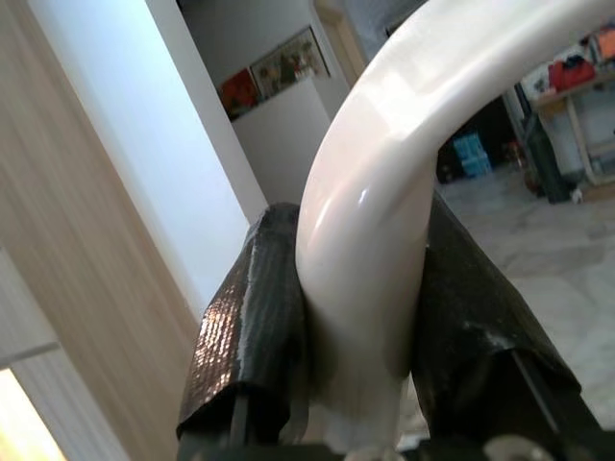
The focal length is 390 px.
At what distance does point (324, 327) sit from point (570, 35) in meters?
0.061

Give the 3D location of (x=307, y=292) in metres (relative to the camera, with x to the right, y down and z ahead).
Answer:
(0.000, 0.012, 0.065)

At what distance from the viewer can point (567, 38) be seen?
0.203ft

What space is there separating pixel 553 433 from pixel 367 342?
3.7 cm

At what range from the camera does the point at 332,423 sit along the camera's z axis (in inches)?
2.75

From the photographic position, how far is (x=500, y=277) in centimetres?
6.3

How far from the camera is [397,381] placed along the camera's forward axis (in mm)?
69

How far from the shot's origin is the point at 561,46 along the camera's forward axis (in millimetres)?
63

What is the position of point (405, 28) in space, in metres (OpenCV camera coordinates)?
(0.017, -0.033, 0.066)

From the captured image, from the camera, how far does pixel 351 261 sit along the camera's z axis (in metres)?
0.057

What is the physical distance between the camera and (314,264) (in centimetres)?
6.1

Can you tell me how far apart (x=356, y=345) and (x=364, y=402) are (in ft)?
0.040

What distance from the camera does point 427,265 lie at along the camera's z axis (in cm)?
6.4

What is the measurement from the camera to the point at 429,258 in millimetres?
64

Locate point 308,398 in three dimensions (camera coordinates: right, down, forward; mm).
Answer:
(0, 29, 64)
